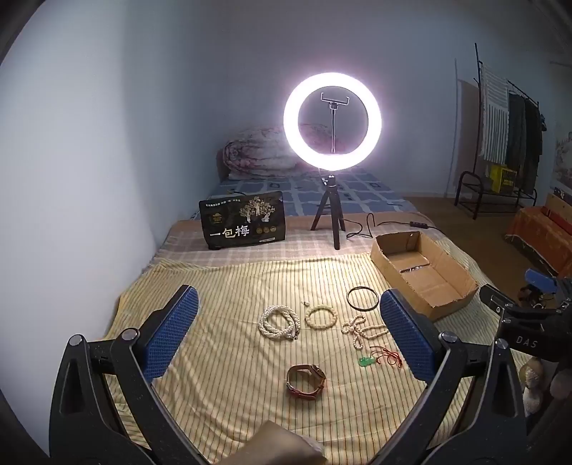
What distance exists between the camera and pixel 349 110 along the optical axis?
0.509 metres

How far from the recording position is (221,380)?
27.4 centimetres

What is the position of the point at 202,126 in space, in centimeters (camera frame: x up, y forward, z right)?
(51.3, 100.0, -43.7)

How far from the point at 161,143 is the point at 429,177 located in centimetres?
226.9

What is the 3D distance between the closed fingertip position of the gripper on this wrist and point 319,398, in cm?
25.3

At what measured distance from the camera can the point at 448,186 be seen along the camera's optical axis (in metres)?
1.898

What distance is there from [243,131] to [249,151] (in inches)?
5.42

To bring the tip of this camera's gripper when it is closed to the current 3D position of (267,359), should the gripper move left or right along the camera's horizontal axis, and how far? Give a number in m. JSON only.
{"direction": "left", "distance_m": 0.031}

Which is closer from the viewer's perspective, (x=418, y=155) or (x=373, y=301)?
(x=373, y=301)

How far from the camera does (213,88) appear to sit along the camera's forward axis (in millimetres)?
1113

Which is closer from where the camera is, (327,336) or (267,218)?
(327,336)

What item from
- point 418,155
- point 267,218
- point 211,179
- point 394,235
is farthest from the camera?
point 418,155

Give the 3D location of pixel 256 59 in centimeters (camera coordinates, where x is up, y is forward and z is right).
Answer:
(127.3, 132.4, -22.8)

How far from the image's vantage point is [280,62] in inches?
52.95

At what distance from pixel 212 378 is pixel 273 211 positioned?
1.503 feet

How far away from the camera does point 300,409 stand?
0.235m

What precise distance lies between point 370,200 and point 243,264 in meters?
0.716

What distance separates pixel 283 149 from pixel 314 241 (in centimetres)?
81.2

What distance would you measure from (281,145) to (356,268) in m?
0.964

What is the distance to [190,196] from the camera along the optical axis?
0.885 meters

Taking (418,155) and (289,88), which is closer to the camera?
(289,88)

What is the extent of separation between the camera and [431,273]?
0.467 m

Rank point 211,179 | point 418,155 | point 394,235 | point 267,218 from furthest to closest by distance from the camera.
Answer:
1. point 418,155
2. point 211,179
3. point 267,218
4. point 394,235

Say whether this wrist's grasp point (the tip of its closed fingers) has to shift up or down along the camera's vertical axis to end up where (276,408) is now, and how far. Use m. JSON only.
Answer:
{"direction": "down", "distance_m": 0.228}

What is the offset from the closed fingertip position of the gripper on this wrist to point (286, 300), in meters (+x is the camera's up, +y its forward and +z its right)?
(-0.119, 0.310, 0.000)

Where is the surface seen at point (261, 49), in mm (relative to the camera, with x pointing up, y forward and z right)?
(1354, 1284, -196)

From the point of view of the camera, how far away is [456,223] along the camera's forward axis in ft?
4.731
